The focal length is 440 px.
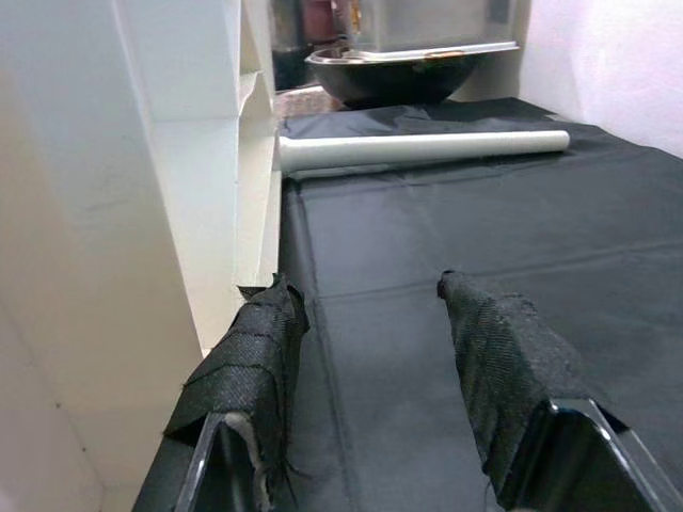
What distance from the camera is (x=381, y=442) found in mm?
222

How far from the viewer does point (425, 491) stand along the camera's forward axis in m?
0.20

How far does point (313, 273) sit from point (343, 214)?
0.12m

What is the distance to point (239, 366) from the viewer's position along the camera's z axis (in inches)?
2.72

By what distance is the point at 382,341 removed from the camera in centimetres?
29.0

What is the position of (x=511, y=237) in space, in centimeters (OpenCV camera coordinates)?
(16.2, -1.9, 41.6)

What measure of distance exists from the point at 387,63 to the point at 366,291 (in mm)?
634

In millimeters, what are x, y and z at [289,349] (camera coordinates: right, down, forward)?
(-10, 18, 84)

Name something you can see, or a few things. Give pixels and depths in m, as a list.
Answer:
- black bowl (391, 73): 0.848 m

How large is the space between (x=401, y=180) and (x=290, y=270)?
0.24 metres

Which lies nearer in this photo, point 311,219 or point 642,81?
point 311,219

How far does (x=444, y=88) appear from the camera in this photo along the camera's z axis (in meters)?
0.88

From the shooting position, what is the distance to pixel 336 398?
0.815ft

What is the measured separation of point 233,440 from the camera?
0.06m

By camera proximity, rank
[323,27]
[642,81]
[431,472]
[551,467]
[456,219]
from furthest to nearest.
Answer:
[323,27], [642,81], [456,219], [431,472], [551,467]

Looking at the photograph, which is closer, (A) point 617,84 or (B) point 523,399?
(B) point 523,399

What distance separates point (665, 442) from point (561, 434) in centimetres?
20.6

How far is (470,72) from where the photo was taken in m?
0.85
